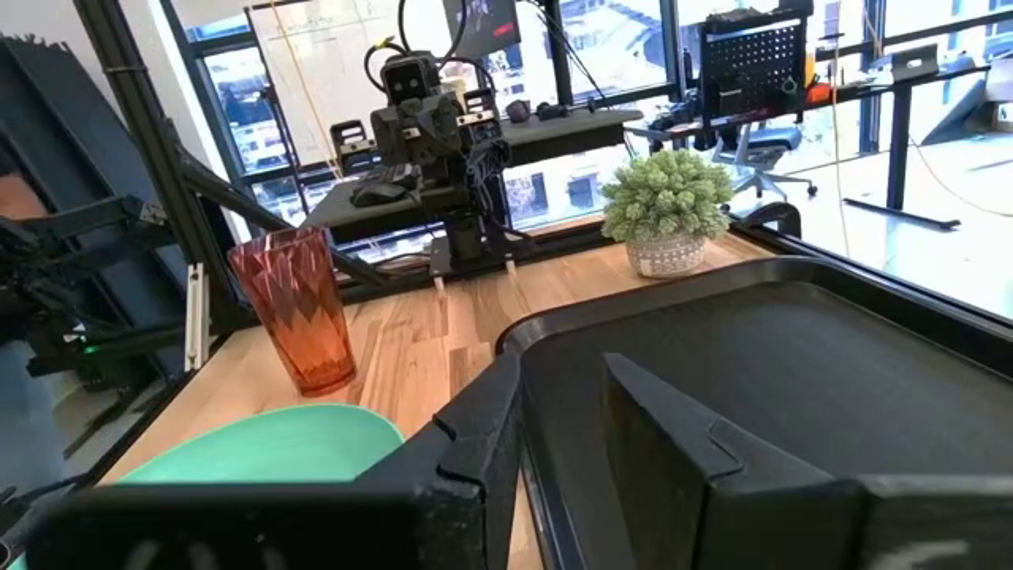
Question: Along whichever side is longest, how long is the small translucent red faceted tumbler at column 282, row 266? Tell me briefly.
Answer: 17.3 centimeters.

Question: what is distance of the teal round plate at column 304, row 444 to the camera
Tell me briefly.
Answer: Roughly 42.1 centimeters from the viewpoint.

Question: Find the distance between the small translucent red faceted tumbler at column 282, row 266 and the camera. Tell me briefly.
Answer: 48.4 centimeters, roughly.

